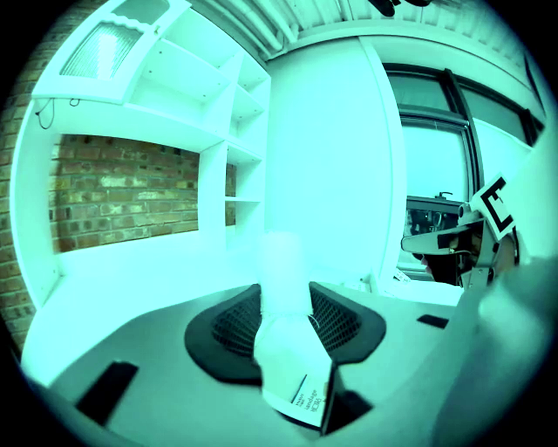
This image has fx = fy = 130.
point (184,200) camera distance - 24 inches.
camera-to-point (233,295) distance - 3 inches.
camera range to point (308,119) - 33 inches.
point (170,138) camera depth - 15 inches.
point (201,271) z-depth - 15 inches.
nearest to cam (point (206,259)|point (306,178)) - Point (206,259).
